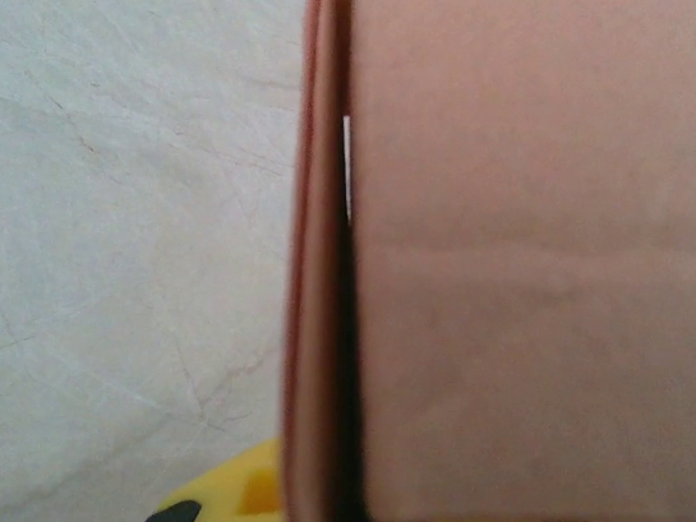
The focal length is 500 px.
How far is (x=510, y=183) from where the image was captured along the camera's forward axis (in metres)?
0.05

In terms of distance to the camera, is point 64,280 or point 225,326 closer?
point 64,280

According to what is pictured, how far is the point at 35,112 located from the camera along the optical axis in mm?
167

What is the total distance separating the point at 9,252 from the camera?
0.14 meters

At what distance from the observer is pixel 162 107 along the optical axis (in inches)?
7.85

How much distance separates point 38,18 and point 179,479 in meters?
0.17

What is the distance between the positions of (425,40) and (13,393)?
130 millimetres

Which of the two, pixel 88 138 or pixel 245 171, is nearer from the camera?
pixel 88 138

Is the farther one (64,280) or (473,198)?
(64,280)

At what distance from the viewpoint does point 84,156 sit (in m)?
0.17

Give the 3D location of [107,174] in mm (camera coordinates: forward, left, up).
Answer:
(171, 82, 30)

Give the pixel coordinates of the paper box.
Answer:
[558, 241]

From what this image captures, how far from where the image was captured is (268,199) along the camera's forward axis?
20.9 centimetres

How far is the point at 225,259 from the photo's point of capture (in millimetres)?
182

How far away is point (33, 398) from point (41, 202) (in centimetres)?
6.0

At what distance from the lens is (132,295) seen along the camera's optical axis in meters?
0.16

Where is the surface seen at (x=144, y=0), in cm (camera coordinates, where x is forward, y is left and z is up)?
(22.3, 9.1, 11.6)

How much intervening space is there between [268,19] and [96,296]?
0.626 feet
